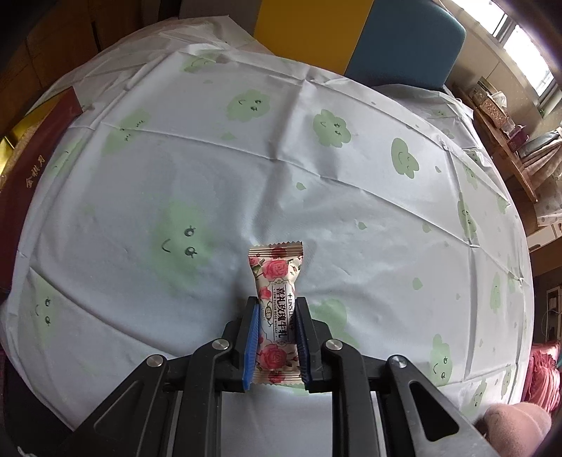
Quick sanity check: the point at (x=417, y=257) more than 4 inches out from the camera? Write 1 for yes and 0 for no. 1
How far from the camera would you say the table cloth at (x=246, y=168) is? A rough figure will do. Use a full sentence. Looking through the camera, the table cloth at (x=246, y=168) is about 7 inches away.
Can the camera see the can right now? Write 1 for yes and 0 for no. 0
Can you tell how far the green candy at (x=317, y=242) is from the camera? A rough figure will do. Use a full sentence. I can't find the green candy in this picture.
